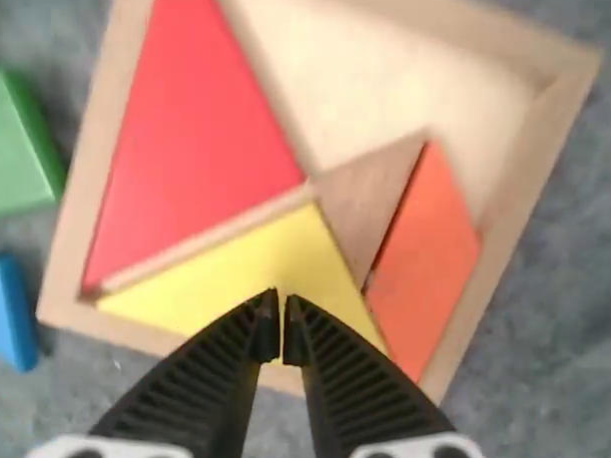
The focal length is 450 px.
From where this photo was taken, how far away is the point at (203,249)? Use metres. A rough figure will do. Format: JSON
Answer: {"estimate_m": 0.13}
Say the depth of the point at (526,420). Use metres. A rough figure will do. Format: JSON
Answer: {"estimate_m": 0.15}
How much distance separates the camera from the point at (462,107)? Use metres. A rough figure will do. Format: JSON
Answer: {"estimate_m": 0.13}
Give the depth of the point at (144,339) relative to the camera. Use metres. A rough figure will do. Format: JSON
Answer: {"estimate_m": 0.13}
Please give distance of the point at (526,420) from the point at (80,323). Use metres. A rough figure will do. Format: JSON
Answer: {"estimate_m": 0.15}
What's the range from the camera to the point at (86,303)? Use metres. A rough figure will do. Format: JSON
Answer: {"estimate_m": 0.13}
